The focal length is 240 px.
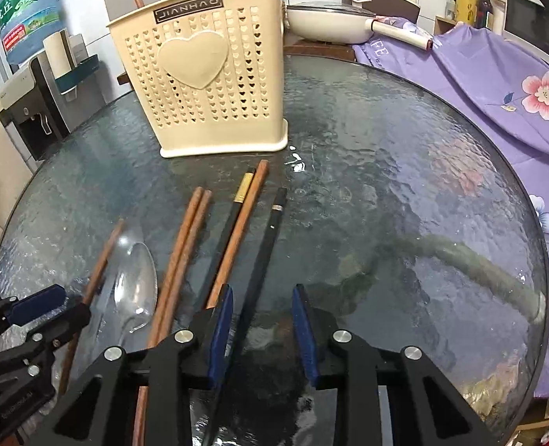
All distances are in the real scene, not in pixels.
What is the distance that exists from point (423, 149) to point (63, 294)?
377mm

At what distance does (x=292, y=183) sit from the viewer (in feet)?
0.64

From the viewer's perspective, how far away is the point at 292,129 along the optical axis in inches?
9.70

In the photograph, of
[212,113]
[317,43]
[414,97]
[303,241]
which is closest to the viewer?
[303,241]

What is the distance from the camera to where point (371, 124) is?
9.89 inches

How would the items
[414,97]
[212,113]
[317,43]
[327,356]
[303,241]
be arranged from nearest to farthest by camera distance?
[327,356], [303,241], [212,113], [414,97], [317,43]

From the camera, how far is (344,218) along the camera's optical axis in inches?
6.70

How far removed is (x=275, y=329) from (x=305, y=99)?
28.9cm

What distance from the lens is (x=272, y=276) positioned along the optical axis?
145 mm

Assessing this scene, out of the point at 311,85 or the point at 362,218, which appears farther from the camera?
the point at 311,85

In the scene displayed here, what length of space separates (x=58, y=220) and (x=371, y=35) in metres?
0.83

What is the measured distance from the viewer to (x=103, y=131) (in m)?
0.31

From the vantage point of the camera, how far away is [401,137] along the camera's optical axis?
23.6cm

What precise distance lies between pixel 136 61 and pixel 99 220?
148 mm

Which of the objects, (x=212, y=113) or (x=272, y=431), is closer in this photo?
(x=272, y=431)

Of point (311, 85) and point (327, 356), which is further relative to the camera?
point (311, 85)

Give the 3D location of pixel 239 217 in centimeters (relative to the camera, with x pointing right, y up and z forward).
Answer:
(-2.4, 0.4, 16.6)

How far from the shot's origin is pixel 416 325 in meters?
0.12

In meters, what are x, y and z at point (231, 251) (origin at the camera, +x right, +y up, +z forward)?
(-0.027, -0.018, 0.150)

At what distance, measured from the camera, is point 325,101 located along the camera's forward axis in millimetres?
290

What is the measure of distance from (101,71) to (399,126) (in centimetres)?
102.8

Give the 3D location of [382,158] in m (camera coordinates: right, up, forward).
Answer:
(0.105, 0.063, 0.212)

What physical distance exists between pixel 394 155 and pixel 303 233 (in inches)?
5.40
